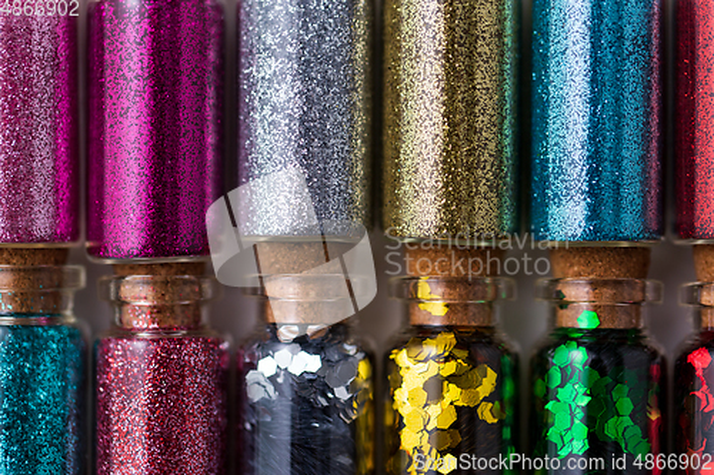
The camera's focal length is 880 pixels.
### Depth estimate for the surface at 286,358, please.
10.3cm

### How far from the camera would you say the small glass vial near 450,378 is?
10.2cm

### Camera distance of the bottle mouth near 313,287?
10.4cm

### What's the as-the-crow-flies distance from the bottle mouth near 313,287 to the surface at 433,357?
1.6cm

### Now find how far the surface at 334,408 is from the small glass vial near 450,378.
1.4cm

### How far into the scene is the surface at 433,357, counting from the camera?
10.3cm

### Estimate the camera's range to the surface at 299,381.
10.3cm

